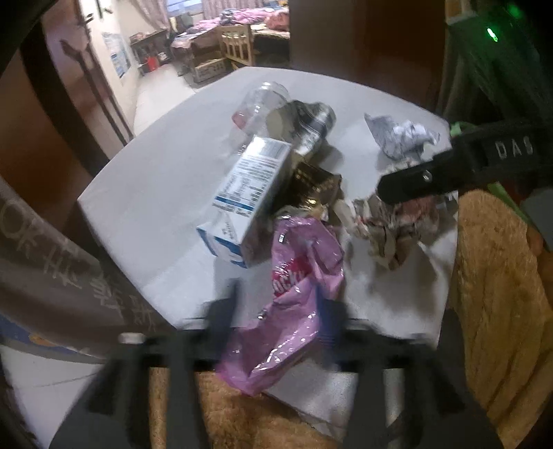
- Could you check which is nearer to the camera, point (152, 281) or point (346, 402)?
1. point (152, 281)
2. point (346, 402)
- 2.
- What's the distance between point (452, 230) and point (152, 281)?
1. 34.3 cm
2. 66.3 cm
- 1.
- i need the depth for point (452, 230)
1. 39.3 cm
2. 19.0 cm
- 2.
- Tell me the distance from the viewpoint to point (174, 316).
1. 17.0 cm
2. 7.9 cm
3. 36.6 cm
- 1.
- Camera distance of point (180, 80)?
1. 259.7 cm
2. 164.2 cm
- 2.
- Of point (366, 130) and point (151, 271), which has the smaller depth?
1. point (366, 130)
2. point (151, 271)
- 2.
- Let me check the distance from point (174, 316) to point (151, 271).
1. 3.7 cm
2. 2.4 cm
3. 5.7 cm
- 3.
